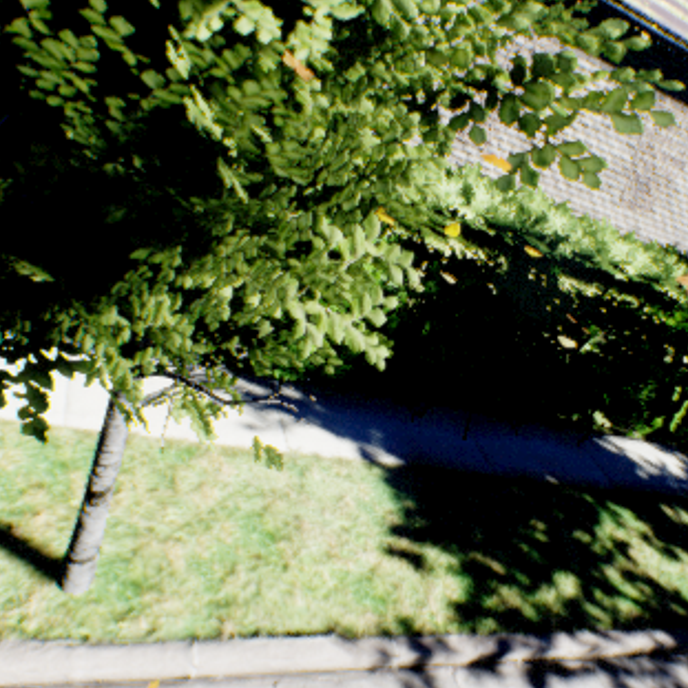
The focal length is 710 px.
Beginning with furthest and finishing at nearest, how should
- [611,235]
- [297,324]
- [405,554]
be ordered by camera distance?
[611,235]
[405,554]
[297,324]

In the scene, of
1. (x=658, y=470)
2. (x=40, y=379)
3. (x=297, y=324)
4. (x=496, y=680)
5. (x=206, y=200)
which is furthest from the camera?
(x=658, y=470)

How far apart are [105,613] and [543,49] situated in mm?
9066

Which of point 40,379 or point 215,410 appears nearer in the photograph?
point 40,379

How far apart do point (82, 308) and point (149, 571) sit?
8.85 feet

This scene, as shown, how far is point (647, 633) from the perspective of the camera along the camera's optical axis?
230 inches

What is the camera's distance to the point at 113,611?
4.47 metres

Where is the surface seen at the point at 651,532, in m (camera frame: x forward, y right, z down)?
(7.30, 3.40, 2.08)

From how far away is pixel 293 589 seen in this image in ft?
16.5

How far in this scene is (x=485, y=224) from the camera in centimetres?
1033

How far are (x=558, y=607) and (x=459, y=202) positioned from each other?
6.07m

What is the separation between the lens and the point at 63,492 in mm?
5161

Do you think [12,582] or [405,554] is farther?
[405,554]

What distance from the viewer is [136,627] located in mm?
4419

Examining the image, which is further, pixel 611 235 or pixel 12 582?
pixel 611 235

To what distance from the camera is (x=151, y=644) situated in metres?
4.35

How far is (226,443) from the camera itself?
6202 mm

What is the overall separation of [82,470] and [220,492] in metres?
0.96

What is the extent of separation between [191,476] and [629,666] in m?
3.93

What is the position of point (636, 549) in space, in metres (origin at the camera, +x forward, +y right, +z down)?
(6.91, 3.05, 2.15)

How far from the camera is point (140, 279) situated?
8.00 feet

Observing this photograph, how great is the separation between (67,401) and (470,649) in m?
3.66

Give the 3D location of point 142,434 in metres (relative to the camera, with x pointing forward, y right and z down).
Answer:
(5.95, -1.54, 0.74)
